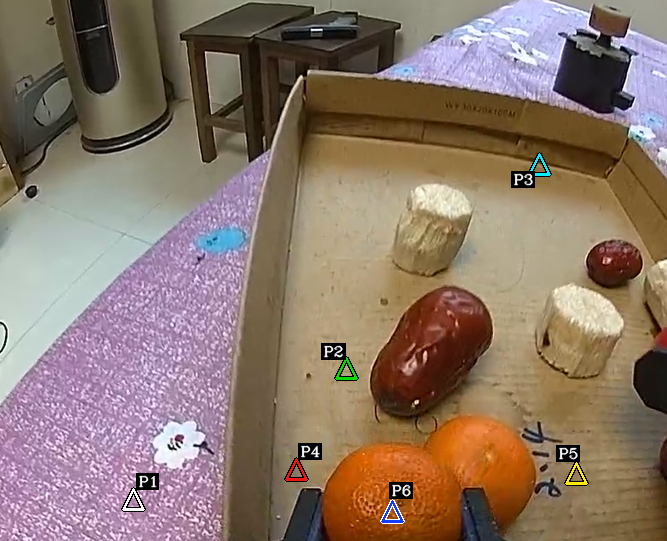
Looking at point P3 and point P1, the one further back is point P3.
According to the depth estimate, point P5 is 6 in from the camera.
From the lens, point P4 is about 6 in away.
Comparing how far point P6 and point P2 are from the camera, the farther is point P2.
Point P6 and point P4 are 2 in apart.
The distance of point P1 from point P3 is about 11 in.
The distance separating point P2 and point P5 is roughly 3 in.
